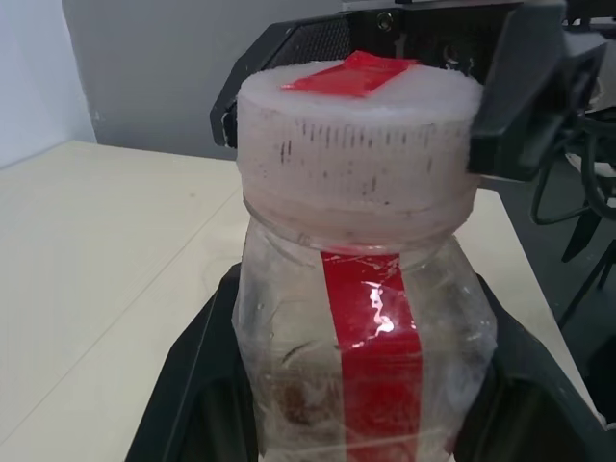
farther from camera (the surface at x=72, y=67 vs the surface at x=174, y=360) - the surface at x=72, y=67
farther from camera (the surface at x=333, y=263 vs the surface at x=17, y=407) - the surface at x=17, y=407
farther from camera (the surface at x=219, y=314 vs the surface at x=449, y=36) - the surface at x=449, y=36
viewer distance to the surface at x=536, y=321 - 0.346 m
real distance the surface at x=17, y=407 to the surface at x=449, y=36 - 0.330 m
